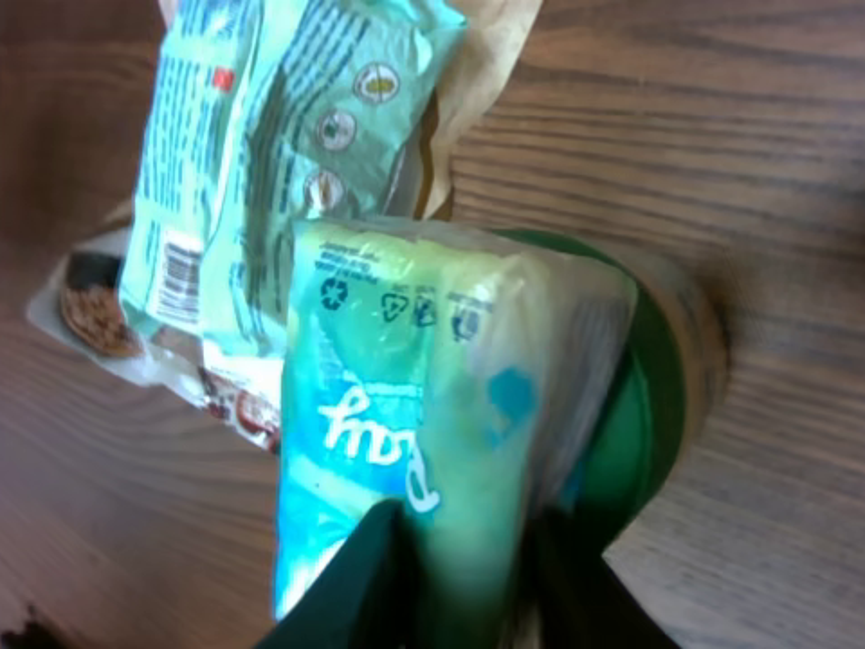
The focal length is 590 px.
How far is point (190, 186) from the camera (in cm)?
16.1
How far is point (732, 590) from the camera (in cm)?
16.7
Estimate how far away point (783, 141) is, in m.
0.152
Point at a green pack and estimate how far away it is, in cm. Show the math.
Pixel: (298, 78)
Edges: (144, 140), (388, 187)
Size in pixels = sqrt((388 - 144)^2 + (187 - 140)^2) = 248 px
True size: about 6.9 cm
Distance from the camera = focal length * true size / size in pixels = 590 * 6.9 / 248 = 16.4 cm
